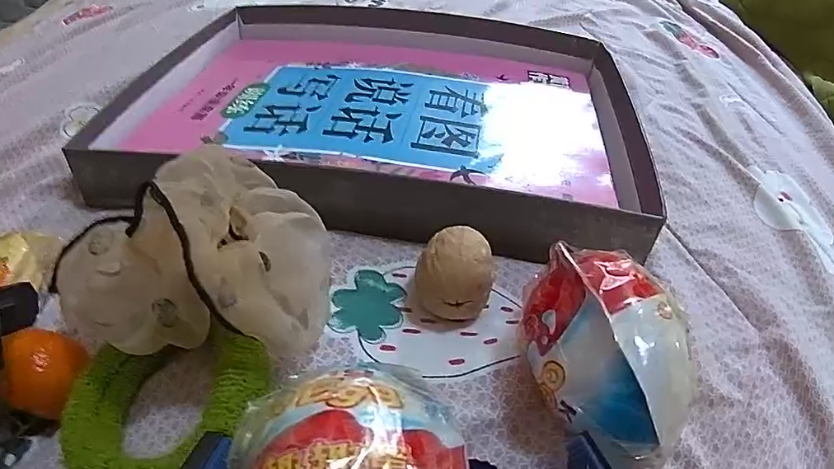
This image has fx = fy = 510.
To bring the shallow dark box at x=379, y=200 to the blue-and-red egg, should the robot move it toward the left or the right side of the image? Return JSON. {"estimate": "right"}
To get to the walnut, does the pink book need to travel up or down in the frame? Return JSON. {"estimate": "down"}
In the photo, is the walnut further right or further left than the blue-and-red egg? Return JSON. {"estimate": "left"}
Which horizontal direction in the frame leads the blue-and-red egg to the pink book? Return JSON. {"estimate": "left"}
Considering only width, is the walnut too wide to pass between fingers opened to 5 cm? Return JSON. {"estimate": false}
